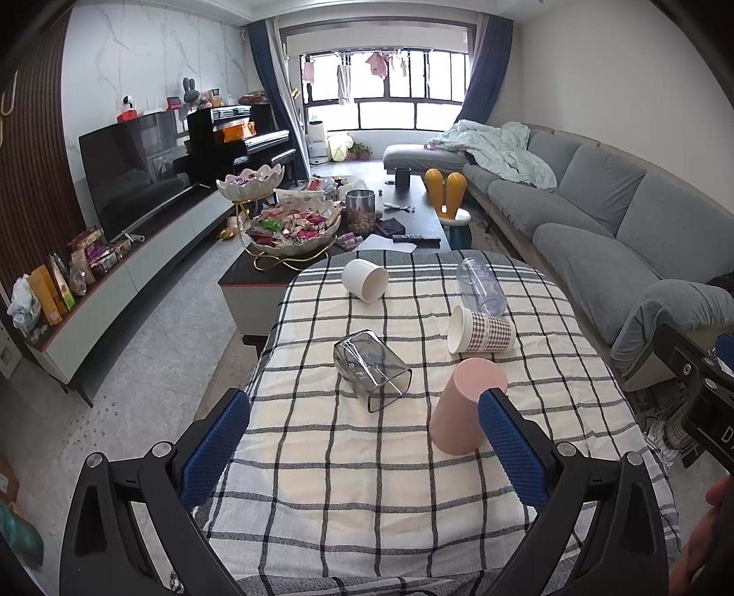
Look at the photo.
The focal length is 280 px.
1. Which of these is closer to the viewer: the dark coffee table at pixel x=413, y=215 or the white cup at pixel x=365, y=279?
white cup
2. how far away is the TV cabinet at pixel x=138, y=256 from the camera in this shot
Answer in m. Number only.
1.141
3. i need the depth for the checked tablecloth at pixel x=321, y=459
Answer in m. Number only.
0.295
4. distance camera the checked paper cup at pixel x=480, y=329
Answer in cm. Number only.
37.3
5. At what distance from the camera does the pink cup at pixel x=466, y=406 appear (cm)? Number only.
24.3
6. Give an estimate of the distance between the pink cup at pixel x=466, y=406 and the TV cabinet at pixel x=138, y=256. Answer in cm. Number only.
163.7
